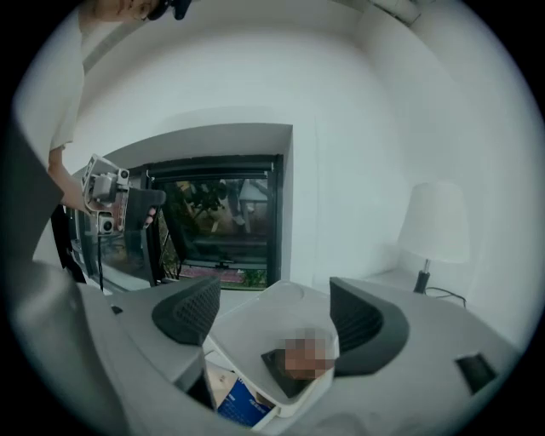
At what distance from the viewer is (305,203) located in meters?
0.43

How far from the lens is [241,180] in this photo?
80.1 cm

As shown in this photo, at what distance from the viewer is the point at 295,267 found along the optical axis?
43.8 cm

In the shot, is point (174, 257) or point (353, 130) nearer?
point (353, 130)

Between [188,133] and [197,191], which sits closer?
[188,133]

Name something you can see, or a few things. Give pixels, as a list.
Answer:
- packet (288, 362)

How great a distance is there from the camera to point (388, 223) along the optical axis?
46.4 cm

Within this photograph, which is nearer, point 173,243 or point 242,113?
point 242,113

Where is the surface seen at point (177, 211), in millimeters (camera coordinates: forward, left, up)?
(888, 776, 28)

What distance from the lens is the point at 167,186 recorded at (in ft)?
2.56

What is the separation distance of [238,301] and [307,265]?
0.879 ft

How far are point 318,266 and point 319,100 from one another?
0.68 metres

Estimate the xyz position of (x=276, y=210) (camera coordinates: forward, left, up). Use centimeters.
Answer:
(70.9, -1.3, 2.4)

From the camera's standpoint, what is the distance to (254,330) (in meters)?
0.18

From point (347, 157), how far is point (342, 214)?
220mm

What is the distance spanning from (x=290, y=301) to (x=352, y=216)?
1.232ft

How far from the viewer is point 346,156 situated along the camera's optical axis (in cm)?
43.3

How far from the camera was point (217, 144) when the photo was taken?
550 millimetres
